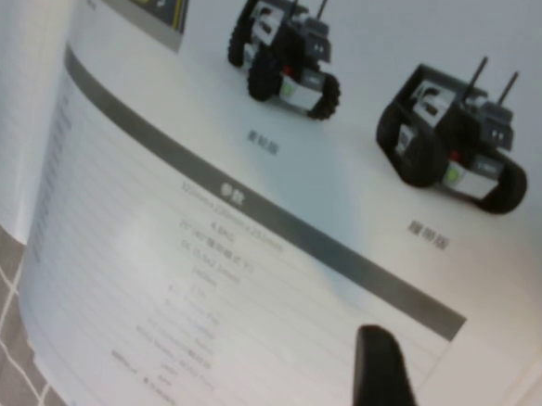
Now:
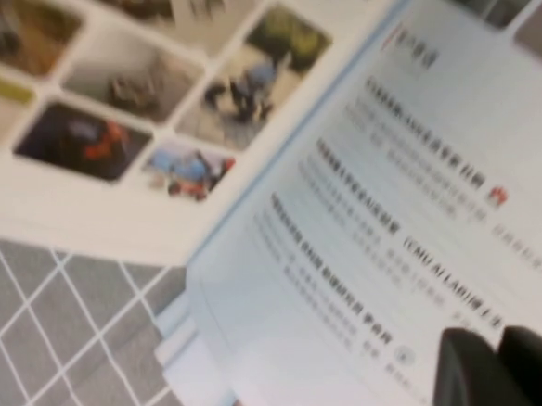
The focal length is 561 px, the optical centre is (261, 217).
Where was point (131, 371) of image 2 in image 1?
[25, 364]
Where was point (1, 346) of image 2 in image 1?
out of view
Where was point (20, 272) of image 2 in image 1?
out of view
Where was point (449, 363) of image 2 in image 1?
on the gripper
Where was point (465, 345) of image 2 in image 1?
on the gripper
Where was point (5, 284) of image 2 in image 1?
out of view
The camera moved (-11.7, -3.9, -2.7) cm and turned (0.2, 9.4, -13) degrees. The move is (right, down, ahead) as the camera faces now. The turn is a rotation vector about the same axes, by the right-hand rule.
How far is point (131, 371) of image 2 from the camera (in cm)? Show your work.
Same point in image 1: (25, 364)
Lens distortion: small
With the camera's turn undone = (25, 364) rotated by (-0.2, -9.4, 13) degrees = (-123, 307)
Shift in x = -123 - 131 = -254 px
Pixels from centre = -123 - 261 = -384 px
Depth = (focal length × move right - pixels from centre × move ahead) / shift = (561 × (-11.7) - (-384) × (-2.7)) / (-254) = (-6563.7 - 1036.8) / (-254) = -7600.5 / (-254) = 29.9 cm
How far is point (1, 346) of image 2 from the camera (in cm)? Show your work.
Same point in image 1: out of view, so can't triangulate
Depth by eye ≈ 35.6 cm
